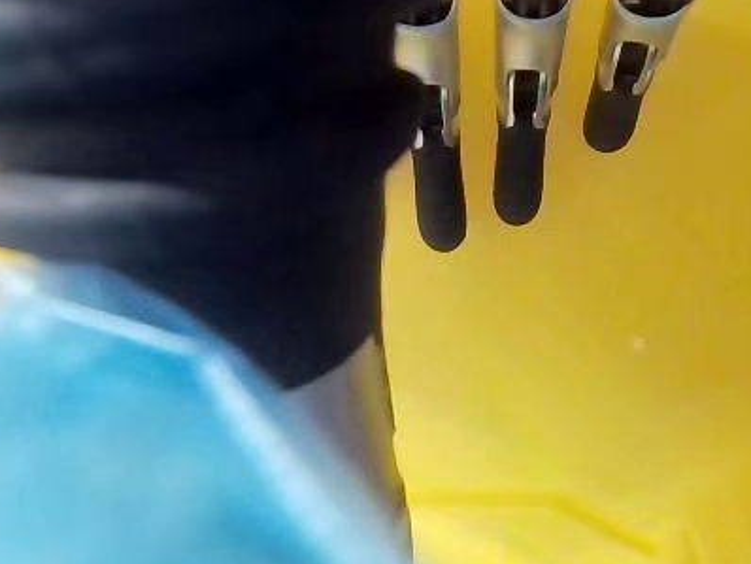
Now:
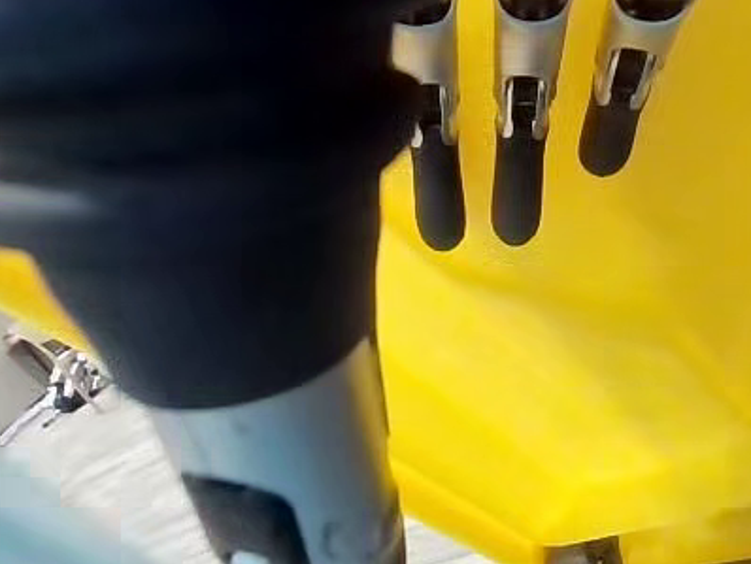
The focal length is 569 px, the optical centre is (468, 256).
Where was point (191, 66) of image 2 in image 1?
on the gripper
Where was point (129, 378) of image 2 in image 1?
on the gripper
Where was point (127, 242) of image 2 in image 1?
on the gripper
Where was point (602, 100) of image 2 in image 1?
on the gripper
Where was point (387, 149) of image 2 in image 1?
on the gripper
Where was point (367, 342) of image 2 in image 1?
on the gripper
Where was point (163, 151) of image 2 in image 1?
on the gripper
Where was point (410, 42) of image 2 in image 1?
on the gripper
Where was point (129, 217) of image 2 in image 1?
on the gripper
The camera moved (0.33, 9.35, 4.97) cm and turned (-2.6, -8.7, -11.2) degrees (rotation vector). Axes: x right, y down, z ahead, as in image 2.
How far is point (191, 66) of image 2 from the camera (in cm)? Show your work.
Match in image 1: it moves with the camera, so can't triangulate
Depth by eye ≈ 4.1 cm
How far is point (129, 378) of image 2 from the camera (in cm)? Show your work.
Match in image 1: it moves with the camera, so can't triangulate
Depth by eye ≈ 5.4 cm
